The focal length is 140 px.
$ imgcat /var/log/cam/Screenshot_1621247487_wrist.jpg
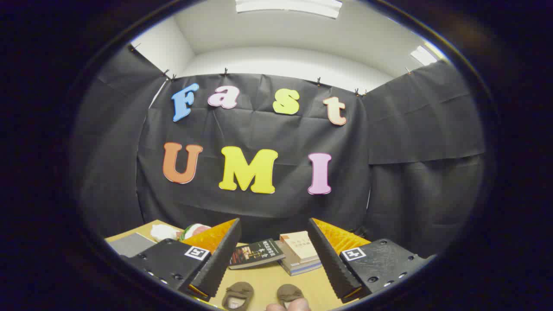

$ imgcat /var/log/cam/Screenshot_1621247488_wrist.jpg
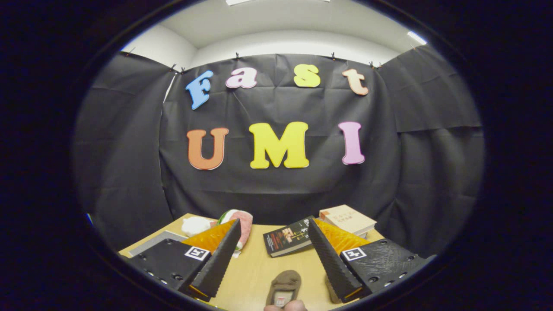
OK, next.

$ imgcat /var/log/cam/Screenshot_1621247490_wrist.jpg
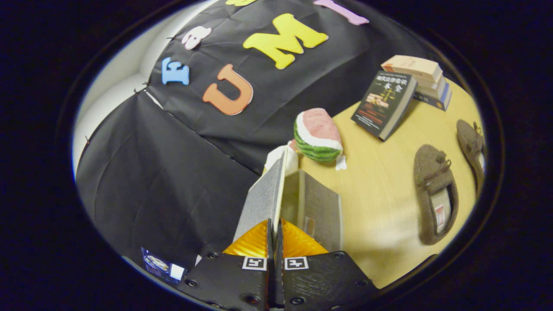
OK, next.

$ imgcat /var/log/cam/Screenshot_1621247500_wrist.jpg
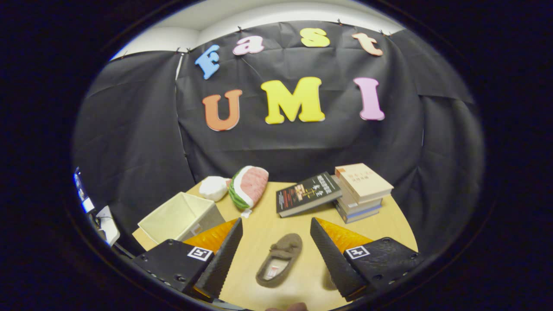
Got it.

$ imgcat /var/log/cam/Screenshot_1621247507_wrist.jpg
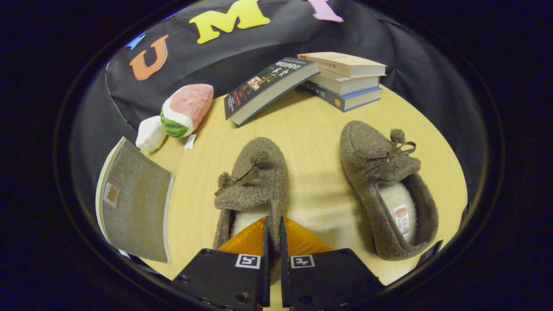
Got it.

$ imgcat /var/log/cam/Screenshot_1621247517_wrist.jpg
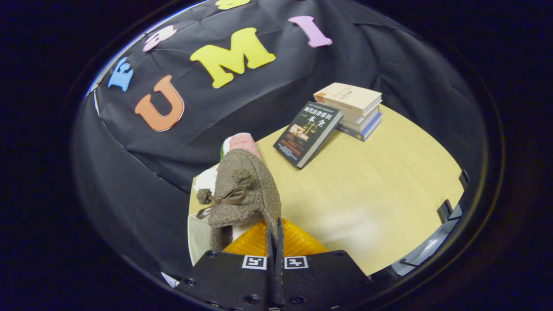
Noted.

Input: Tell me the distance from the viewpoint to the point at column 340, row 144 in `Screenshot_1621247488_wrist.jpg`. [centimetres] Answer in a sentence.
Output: The point at column 340, row 144 in `Screenshot_1621247488_wrist.jpg` appears at a camera distance of 80.0 cm.
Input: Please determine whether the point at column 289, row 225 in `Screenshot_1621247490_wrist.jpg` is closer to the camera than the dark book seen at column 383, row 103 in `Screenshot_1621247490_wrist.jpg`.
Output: yes
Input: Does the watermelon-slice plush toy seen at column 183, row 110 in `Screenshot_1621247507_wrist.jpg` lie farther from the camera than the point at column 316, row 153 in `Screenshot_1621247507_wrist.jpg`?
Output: yes
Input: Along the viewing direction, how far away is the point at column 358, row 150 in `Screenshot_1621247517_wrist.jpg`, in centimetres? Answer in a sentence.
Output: The point at column 358, row 150 in `Screenshot_1621247517_wrist.jpg` is at a depth of 43.5 cm.
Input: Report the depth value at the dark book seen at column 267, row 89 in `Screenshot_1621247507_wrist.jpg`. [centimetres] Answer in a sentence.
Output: The z-distance from the camera to the dark book seen at column 267, row 89 in `Screenshot_1621247507_wrist.jpg` is 28.2 cm.
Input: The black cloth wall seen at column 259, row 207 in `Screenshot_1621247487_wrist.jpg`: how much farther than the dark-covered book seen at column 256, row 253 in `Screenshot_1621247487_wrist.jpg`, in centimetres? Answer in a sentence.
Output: The black cloth wall seen at column 259, row 207 in `Screenshot_1621247487_wrist.jpg` is more remote from the camera than the dark-covered book seen at column 256, row 253 in `Screenshot_1621247487_wrist.jpg` by 32.8 cm.
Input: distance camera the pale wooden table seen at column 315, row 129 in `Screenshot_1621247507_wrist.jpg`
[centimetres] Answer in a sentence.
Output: The z-distance from the camera to the pale wooden table seen at column 315, row 129 in `Screenshot_1621247507_wrist.jpg` is 26.6 cm.
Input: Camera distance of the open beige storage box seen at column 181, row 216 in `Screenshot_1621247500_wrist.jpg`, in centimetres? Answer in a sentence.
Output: The distance between the lens and the open beige storage box seen at column 181, row 216 in `Screenshot_1621247500_wrist.jpg` is 39.9 cm.
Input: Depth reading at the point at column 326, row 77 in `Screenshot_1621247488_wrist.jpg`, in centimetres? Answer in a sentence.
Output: The depth of the point at column 326, row 77 in `Screenshot_1621247488_wrist.jpg` is 82.9 cm.
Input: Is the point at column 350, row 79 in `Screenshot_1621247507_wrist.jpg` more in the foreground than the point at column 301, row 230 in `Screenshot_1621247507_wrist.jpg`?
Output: no
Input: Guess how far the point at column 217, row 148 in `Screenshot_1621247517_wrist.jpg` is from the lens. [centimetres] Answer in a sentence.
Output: The point at column 217, row 148 in `Screenshot_1621247517_wrist.jpg` is at a depth of 78.7 cm.
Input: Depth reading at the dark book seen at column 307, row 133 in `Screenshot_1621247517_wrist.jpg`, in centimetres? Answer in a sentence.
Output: From the lens, the dark book seen at column 307, row 133 in `Screenshot_1621247517_wrist.jpg` is about 49.2 cm away.
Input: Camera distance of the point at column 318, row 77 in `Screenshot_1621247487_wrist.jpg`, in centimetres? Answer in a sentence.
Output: The point at column 318, row 77 in `Screenshot_1621247487_wrist.jpg` is at a depth of 106.4 cm.
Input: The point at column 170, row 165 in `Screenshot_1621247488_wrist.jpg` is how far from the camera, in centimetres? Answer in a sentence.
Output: The range from the camera to the point at column 170, row 165 in `Screenshot_1621247488_wrist.jpg` is 80.0 cm.
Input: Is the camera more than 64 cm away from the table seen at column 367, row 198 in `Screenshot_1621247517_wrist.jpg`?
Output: no
